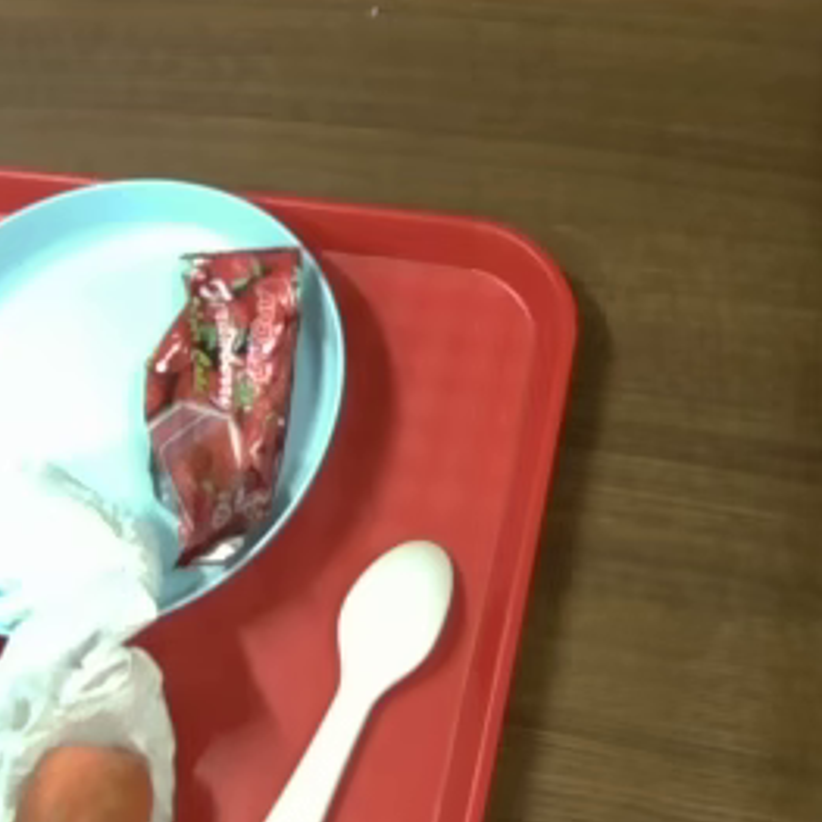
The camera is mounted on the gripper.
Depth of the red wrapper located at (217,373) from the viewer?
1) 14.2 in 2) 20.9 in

1)

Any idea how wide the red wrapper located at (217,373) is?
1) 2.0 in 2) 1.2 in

1)

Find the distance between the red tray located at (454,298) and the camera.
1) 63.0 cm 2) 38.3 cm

2)

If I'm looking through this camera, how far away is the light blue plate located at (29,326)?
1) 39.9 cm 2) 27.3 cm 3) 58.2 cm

1)

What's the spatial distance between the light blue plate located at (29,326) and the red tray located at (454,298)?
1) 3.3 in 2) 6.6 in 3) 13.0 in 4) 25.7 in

2)

